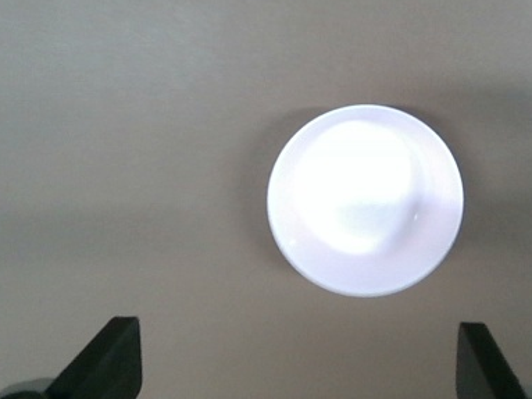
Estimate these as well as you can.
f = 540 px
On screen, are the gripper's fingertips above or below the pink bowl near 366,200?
below

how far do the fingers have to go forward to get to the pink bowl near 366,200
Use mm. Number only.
210

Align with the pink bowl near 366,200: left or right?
right

